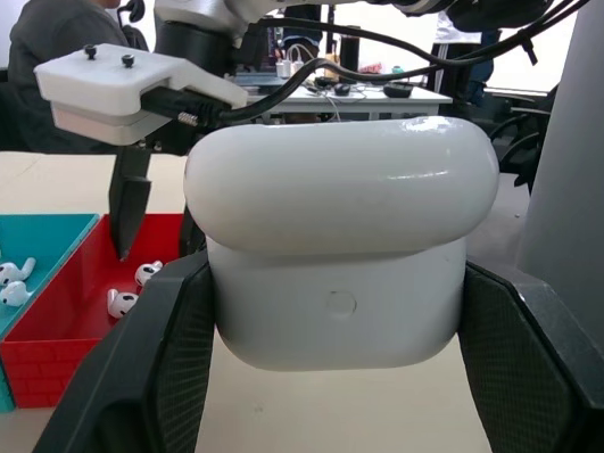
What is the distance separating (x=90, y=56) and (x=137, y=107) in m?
0.044

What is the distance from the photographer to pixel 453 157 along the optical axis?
0.237 feet

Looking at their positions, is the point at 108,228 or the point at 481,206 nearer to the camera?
the point at 481,206

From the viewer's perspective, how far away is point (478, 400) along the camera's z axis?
84 mm

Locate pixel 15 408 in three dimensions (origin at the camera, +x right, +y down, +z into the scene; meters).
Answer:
(-0.147, 0.093, 0.227)

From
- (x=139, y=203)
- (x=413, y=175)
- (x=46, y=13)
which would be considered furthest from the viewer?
(x=46, y=13)

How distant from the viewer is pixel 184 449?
7.1cm

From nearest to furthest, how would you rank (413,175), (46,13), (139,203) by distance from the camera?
(413,175)
(139,203)
(46,13)

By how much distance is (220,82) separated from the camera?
236mm

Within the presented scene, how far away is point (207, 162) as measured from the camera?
0.248 feet

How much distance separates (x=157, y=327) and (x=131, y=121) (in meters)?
0.146

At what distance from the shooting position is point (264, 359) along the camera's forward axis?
0.295 ft

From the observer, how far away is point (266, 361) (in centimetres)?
9.0

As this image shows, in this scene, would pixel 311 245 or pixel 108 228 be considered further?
pixel 108 228

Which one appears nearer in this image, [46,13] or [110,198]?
[110,198]

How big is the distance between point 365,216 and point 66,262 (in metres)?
0.254

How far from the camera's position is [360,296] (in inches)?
3.27

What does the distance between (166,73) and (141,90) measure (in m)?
0.019

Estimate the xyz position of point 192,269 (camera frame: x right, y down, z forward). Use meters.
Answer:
(-0.021, 0.008, 0.086)

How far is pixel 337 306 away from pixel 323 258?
1.0cm

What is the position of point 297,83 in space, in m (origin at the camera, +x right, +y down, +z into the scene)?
(-0.003, -0.078, 0.247)

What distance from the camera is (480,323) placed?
0.084 m
